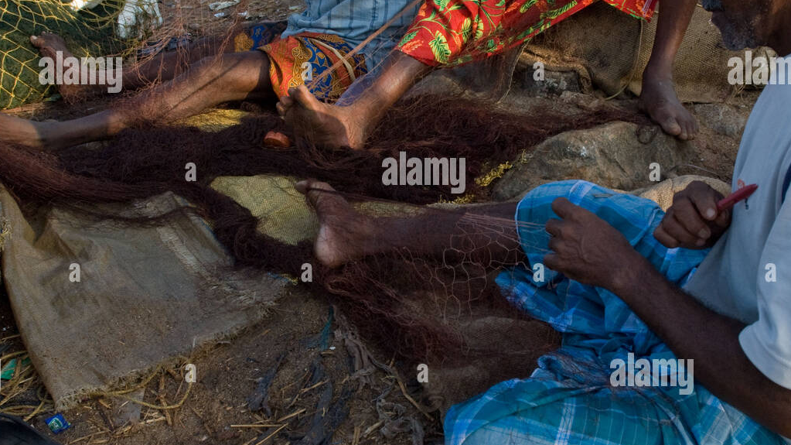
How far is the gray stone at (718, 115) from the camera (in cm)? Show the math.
Edges: (691, 107), (751, 107)
Physical span ~ 29.6 cm
Span in the image = 751 - 691 = 60 px
Focal length ~ 760 px
Distance from the camera = focal length * physical span / span in the image = 760 * 29.6 / 60 = 374.9 cm
